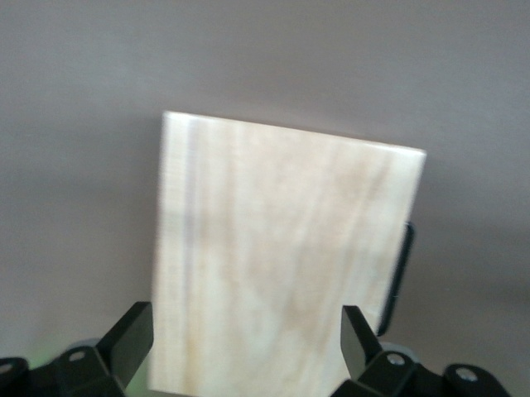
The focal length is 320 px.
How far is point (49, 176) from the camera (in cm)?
55.9
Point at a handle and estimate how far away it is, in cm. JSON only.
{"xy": [402, 274], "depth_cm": 57.3}
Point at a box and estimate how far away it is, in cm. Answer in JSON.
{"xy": [281, 265], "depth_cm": 35.1}
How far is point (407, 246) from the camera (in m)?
0.560
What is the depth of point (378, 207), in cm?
33.0
